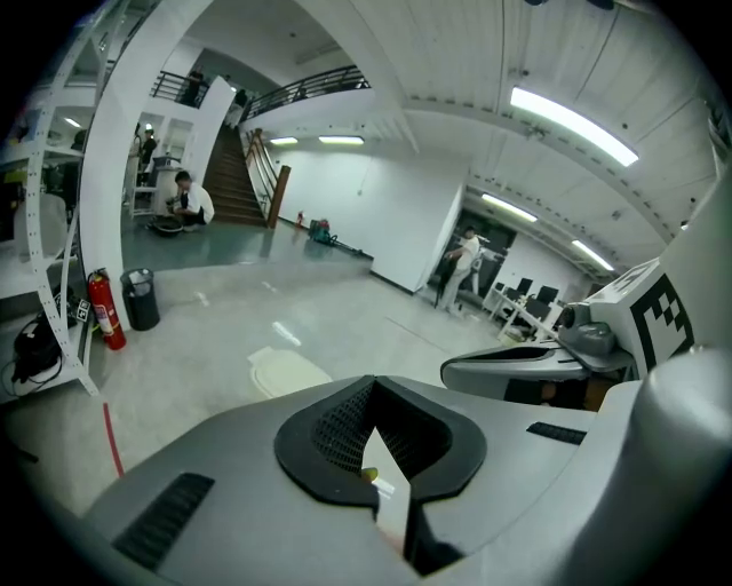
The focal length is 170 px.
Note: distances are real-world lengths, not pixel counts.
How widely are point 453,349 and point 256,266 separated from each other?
230.0 centimetres

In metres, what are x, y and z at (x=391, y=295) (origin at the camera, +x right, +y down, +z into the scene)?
(0.364, 0.063, 2.871)

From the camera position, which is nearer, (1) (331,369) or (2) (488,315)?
(1) (331,369)

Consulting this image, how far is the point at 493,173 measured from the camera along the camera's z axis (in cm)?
250.9

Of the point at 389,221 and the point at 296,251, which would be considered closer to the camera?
the point at 296,251

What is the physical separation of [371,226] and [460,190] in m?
1.920

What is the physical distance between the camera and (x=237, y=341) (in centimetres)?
94.8

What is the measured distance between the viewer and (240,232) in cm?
211.5

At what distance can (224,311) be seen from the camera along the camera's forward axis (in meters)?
1.110

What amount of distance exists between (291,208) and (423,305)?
4285mm

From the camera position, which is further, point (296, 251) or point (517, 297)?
point (517, 297)

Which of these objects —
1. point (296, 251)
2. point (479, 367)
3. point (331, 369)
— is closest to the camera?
point (479, 367)

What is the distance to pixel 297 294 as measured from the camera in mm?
1800

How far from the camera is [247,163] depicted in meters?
3.347

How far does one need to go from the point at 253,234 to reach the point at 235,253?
3.527 feet

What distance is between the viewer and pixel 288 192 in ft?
14.086

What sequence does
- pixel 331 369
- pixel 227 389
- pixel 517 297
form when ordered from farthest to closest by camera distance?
pixel 517 297 → pixel 331 369 → pixel 227 389

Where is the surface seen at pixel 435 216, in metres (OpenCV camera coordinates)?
(1.207, -1.395, 2.951)

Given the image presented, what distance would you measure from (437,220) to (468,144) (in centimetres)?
142.4

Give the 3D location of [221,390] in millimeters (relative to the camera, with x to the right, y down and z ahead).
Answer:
(-740, 493, 635)

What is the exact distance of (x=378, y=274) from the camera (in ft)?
11.808

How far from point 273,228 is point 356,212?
1.766 metres

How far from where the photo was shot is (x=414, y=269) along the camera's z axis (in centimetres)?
327.6
